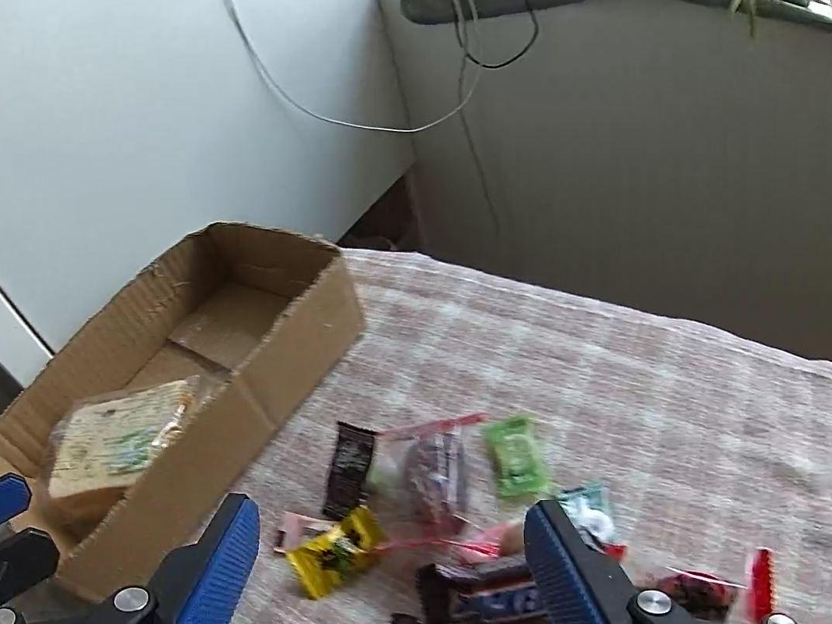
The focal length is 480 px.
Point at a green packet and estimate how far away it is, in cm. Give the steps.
Position in the image: (512, 442)
Edge pixels: (494, 463), (540, 451)
Size in the image = √((540 − 494)² + (463 − 451)²) = 48 px
Actual size ≈ 2.5 cm
Depth = focal length × actual size / size in the image = 480 × 2.5 / 48 = 25.0 cm
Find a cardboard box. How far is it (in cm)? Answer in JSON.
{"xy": [253, 309], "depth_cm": 36.7}
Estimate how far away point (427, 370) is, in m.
0.293
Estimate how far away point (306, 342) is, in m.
0.277
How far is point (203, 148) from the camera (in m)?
0.420
